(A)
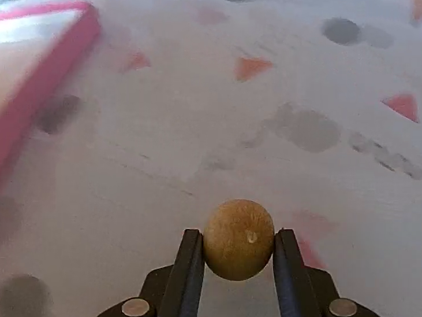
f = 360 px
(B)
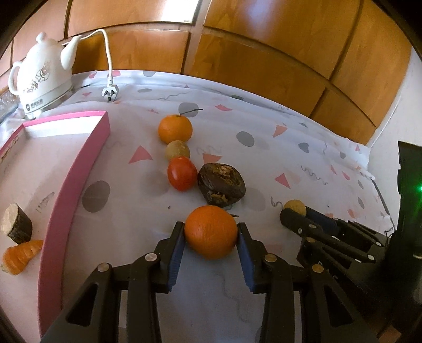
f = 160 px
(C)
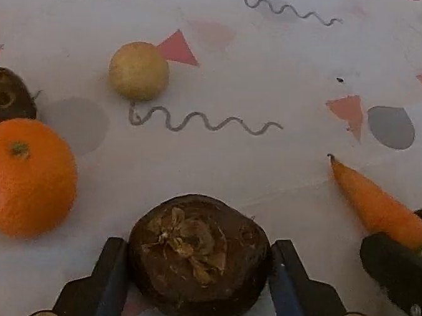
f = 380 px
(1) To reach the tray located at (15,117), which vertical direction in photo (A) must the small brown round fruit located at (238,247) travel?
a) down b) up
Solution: b)
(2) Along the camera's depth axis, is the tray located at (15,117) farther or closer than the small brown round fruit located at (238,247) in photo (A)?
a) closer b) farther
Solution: b)
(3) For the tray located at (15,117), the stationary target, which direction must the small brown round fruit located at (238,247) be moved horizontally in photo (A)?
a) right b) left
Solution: b)
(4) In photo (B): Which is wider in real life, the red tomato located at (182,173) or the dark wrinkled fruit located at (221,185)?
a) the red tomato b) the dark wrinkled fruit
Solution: b)
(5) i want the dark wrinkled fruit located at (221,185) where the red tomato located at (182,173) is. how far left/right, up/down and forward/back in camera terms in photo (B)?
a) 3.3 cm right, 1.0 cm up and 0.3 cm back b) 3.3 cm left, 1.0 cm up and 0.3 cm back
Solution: b)
